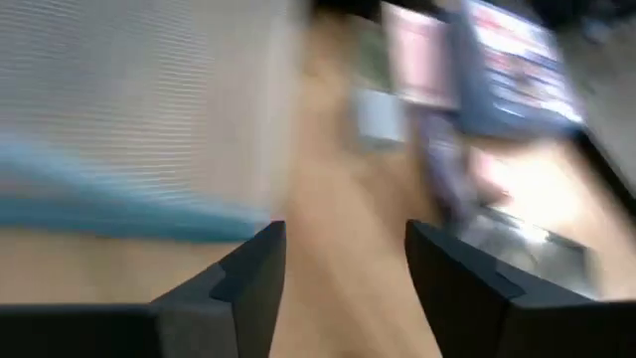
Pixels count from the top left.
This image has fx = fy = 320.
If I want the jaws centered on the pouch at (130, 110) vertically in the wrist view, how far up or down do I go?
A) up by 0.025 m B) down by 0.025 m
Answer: A
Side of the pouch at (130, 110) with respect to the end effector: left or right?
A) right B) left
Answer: B
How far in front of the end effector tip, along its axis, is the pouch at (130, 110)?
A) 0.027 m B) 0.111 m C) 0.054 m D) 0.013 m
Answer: B
